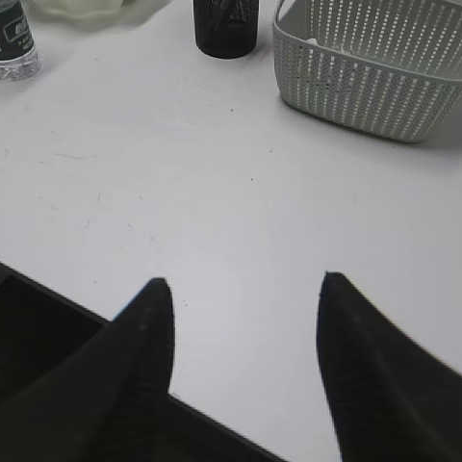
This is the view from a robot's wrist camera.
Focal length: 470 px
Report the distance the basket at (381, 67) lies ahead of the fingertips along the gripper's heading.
about 13 in
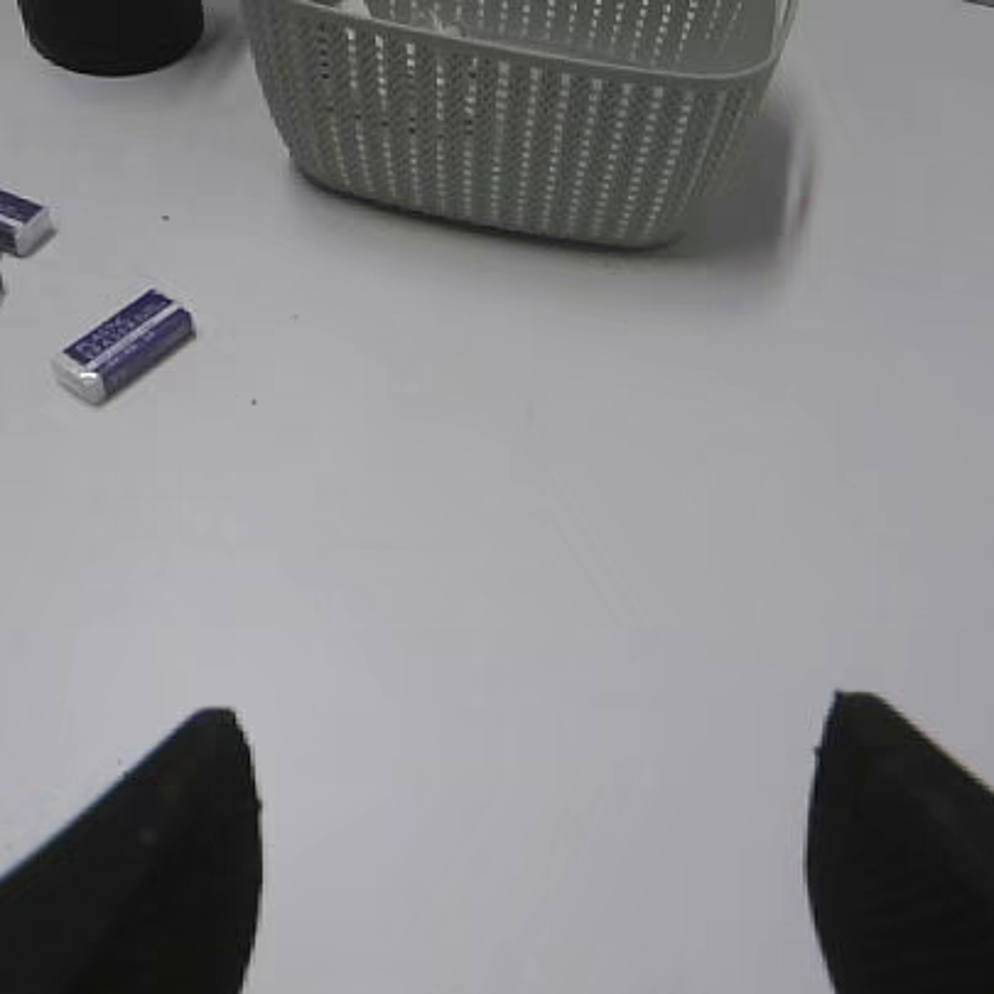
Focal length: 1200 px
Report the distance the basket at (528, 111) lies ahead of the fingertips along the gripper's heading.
about 14 in
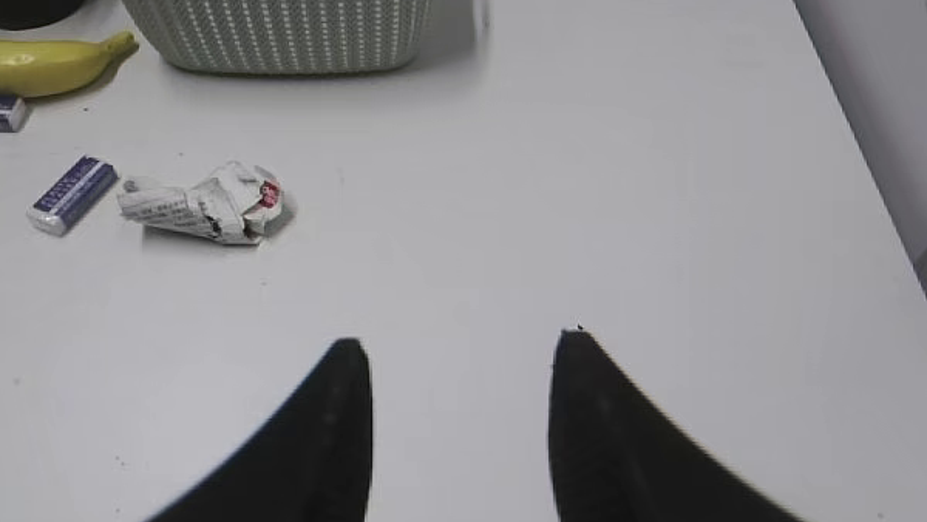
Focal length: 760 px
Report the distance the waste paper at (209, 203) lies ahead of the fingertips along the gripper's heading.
about 11 in
